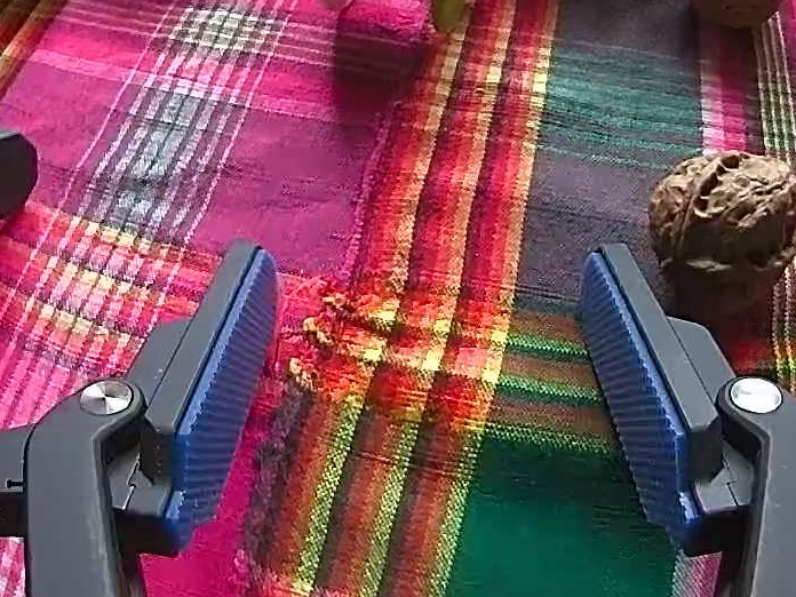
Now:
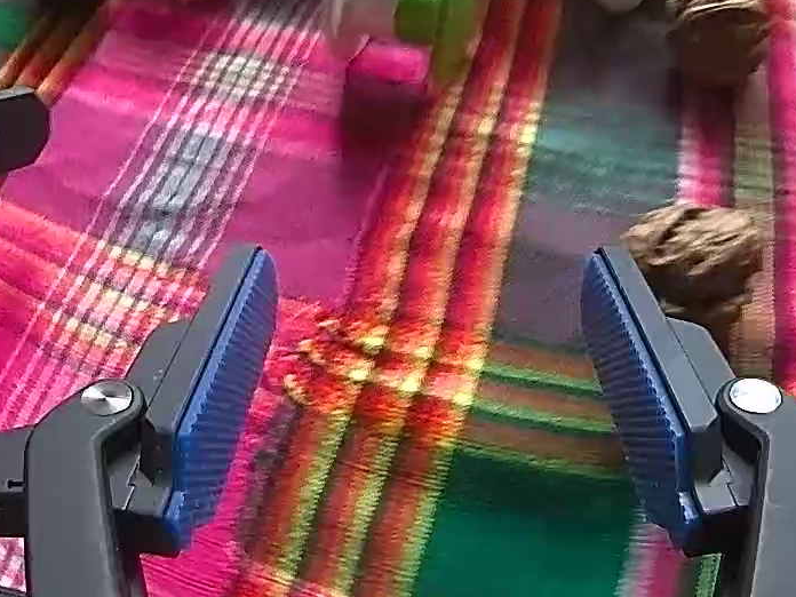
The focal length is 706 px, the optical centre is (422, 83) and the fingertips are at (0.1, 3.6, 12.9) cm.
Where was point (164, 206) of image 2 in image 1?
[143, 174]
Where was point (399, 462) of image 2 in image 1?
[423, 451]
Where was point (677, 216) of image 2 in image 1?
[715, 165]
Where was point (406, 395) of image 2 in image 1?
[426, 375]
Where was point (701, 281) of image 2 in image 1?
[747, 235]
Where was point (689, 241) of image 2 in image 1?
[733, 191]
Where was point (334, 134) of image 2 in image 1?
[328, 88]
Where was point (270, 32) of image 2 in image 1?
out of view
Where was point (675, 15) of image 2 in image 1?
out of view
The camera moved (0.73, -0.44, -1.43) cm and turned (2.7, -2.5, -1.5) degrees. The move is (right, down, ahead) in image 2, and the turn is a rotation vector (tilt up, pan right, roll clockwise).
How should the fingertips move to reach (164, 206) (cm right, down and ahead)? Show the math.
In image 1: (143, 174)
Lens distortion: large, but it mostly cancels out here
Without the rotation = (143, 174) rotated by (-2.7, 2.5, 1.5) degrees = (174, 199)
Disparity in x = 174 − 164 = 10 px
Pixels from centre = 174 − 422 = -248 px
Depth = (focal length × move right − pixels from centre × move ahead) ÷ disparity = (706 × 0.73 − (-248) × (-1.43)) ÷ 10 = (515.38 − 354.64) ÷ 10 = 160.74 ÷ 10 = 16.1 cm
Right of the camera ≈ -6.2 cm
Down from the camera ≈ 3.0 cm
From the fingertips = (right, down, depth) − fingertips = (-6.2, 3.0, 16.1) − (0.1, 3.6, 12.9) = (-6.3, -0.6, 3.2) cm
If I closed now, would that point be between the fingertips? no
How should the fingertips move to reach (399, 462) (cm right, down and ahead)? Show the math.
In image 1: (423, 451)
Lens distortion: large, but it mostly cancels out here
Without the rotation = (423, 451) rotated by (-2.7, 2.5, 1.5) degrees = (444, 495)
Disparity in x = 444 − 399 = 45 px
Pixels from centre = 444 − 422 = 22 px
Depth = (focal length × move right − pixels from centre × move ahead) ÷ disparity = (706 × 0.73 − 22 × (-1.43)) ÷ 45 = (515.38 − (-31.46)) ÷ 45 = 546.84 ÷ 45 = 12.2 cm
Right of the camera ≈ -0.4 cm
Down from the camera ≈ 7.3 cm
From the fingertips = (right, down, depth) − fingertips = (-0.4, 7.3, 12.2) − (0.1, 3.6, 12.9) = (-0.5, 3.7, -0.7) cm
If I closed now, would that point be between the fingertips? no
